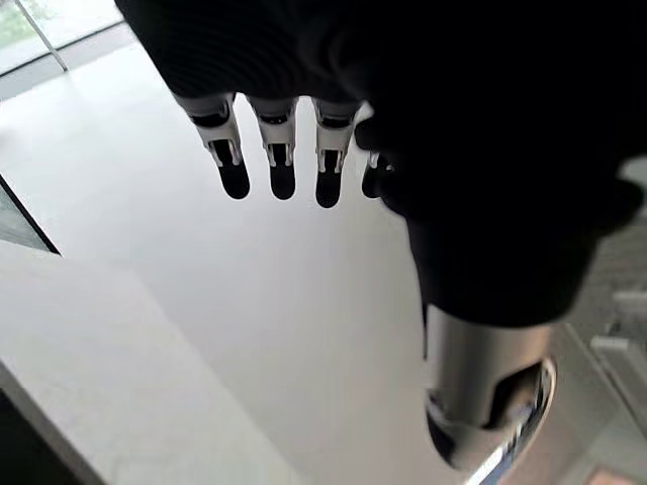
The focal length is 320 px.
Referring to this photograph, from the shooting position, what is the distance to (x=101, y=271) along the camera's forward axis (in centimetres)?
71.9

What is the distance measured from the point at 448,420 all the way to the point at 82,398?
43.6cm

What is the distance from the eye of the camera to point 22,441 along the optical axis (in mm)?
283

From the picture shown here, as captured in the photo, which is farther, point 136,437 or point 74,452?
point 136,437

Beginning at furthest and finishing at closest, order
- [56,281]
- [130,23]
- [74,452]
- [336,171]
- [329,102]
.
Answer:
[56,281]
[74,452]
[336,171]
[329,102]
[130,23]

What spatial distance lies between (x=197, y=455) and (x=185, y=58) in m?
0.615

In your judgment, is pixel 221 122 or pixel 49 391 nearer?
pixel 221 122

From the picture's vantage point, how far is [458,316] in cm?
6.3

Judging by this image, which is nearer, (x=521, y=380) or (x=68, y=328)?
(x=521, y=380)

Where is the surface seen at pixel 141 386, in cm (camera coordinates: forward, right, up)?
(51.8, -30.5, -21.0)

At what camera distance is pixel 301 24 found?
0.063 metres

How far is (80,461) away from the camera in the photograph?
0.988ft

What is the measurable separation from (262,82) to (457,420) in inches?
4.61

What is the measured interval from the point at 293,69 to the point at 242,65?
0.52 inches

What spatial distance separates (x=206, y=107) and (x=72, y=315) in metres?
0.518

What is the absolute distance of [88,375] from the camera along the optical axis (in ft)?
1.353

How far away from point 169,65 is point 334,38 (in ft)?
0.163

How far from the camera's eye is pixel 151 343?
68.8 centimetres

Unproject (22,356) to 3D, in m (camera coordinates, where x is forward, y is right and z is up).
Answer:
(0.329, -0.319, -0.103)

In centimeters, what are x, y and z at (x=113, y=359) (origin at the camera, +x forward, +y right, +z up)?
(50.2, -33.9, -16.0)

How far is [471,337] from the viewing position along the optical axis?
0.062 metres

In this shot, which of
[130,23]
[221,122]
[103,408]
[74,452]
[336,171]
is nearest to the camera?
[130,23]

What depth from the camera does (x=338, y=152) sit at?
0.502ft
